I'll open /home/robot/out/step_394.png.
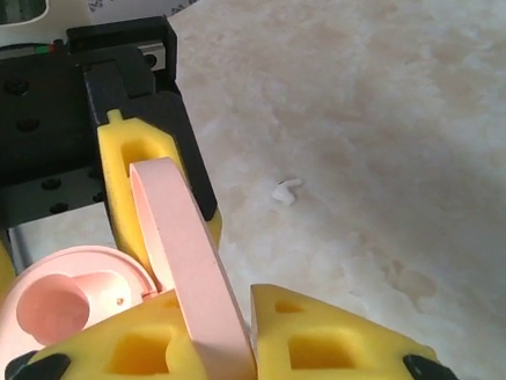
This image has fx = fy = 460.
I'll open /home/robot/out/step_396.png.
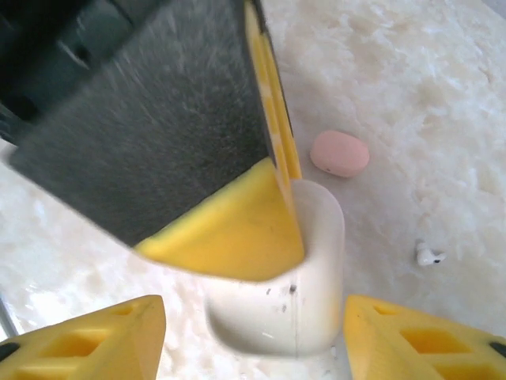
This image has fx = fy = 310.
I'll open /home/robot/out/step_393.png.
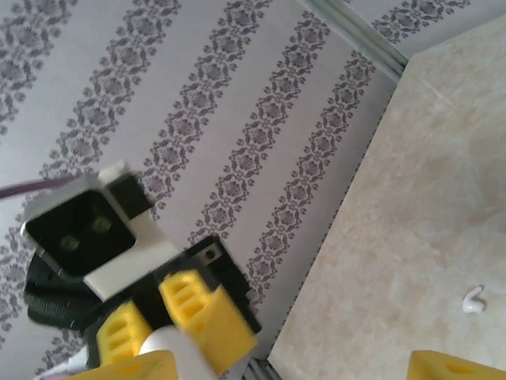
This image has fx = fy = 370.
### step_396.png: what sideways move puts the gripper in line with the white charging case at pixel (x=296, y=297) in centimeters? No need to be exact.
1 centimeter to the right.

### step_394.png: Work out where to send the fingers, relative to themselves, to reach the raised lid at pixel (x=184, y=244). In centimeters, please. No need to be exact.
1 centimeter to the left, 2 centimeters up and 1 centimeter back.

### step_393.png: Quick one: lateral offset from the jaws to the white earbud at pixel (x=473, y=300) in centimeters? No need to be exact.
20 centimeters to the right.

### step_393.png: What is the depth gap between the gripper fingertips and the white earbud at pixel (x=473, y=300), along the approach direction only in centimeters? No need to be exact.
26 centimeters.

